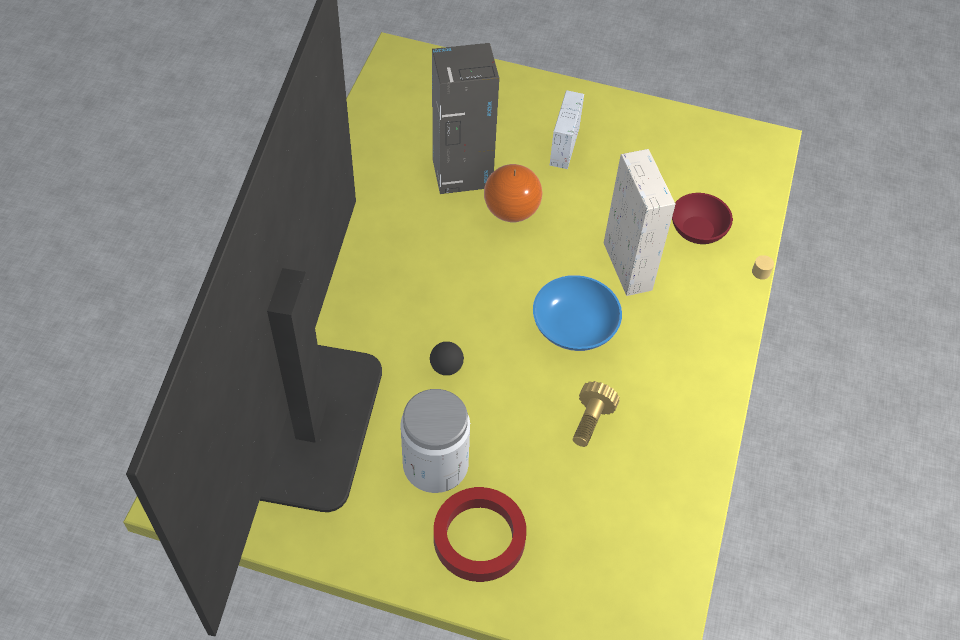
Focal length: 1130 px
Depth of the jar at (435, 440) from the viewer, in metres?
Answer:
1.23
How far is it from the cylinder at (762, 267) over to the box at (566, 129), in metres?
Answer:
0.33
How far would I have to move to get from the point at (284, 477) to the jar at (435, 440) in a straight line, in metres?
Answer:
0.21
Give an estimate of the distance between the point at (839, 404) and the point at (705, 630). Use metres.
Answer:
0.57
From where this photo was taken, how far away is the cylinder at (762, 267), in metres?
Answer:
1.51
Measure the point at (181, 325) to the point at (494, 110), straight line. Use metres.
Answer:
1.11
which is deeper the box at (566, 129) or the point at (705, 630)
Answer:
point at (705, 630)
